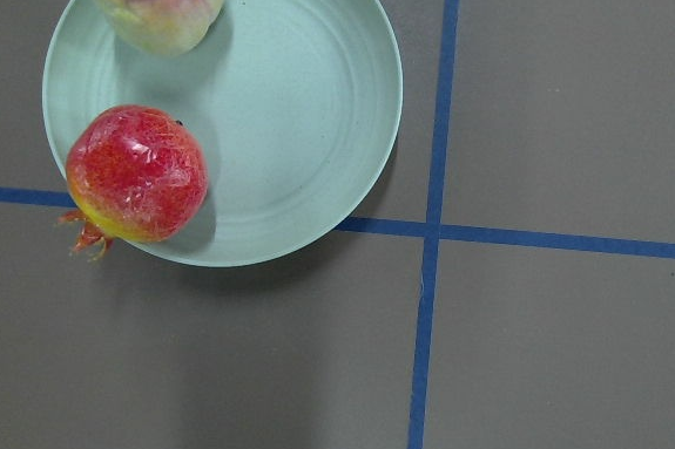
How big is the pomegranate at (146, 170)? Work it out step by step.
True size ≈ 7.5 cm
Endpoints: (69, 191), (202, 156)
Apparent size = √((202 - 69)² + (191 - 156)²) = 138 px
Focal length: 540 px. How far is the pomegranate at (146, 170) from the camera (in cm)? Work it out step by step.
Depth = focal length · true size / apparent size = 540 · 7.5 / 138 = 29.3 cm
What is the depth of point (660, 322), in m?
0.37
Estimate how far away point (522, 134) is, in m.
0.38
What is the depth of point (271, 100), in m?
0.37
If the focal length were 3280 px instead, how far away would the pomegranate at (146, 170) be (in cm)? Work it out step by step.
Depth = focal length · true size / apparent size = 3280 · 7.5 / 138 = 178.3 cm
